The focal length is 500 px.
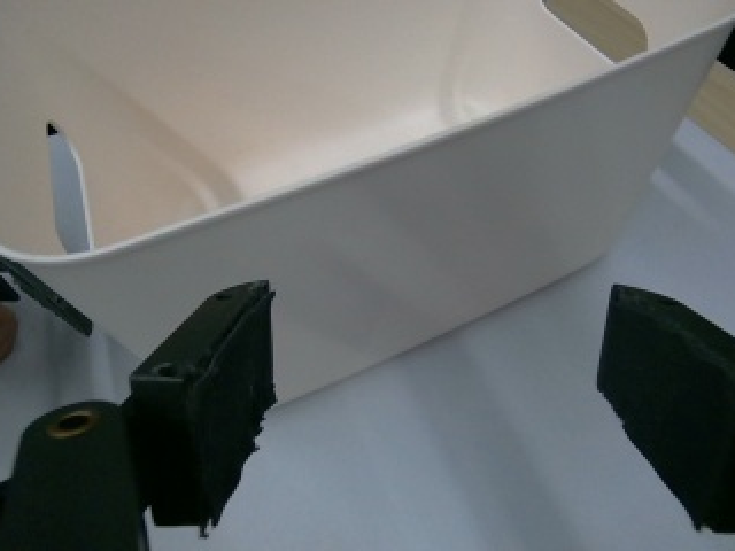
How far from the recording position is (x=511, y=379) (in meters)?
0.25

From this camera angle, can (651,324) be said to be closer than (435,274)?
Yes

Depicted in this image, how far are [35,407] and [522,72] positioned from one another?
335mm

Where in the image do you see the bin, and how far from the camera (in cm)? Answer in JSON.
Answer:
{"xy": [361, 216], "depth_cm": 15.1}

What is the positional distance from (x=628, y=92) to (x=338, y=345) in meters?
0.14

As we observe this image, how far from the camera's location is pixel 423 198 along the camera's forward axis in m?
0.16

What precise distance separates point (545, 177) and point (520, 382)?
0.374 ft

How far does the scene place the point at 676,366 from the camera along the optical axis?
75mm

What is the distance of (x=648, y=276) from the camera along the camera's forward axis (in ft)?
0.89

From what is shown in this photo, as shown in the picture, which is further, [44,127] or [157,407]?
[44,127]

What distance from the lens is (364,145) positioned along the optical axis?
346mm

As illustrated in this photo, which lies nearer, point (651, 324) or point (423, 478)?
point (651, 324)

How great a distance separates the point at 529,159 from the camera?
161 mm

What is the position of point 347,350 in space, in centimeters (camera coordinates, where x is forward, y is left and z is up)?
(22.6, 0.8, -3.4)

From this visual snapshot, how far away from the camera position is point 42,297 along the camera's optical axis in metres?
0.21

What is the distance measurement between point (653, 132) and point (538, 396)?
5.12 inches

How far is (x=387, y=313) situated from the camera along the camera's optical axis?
21.2 centimetres

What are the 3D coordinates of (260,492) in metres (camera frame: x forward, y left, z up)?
(0.232, 0.049, -0.100)
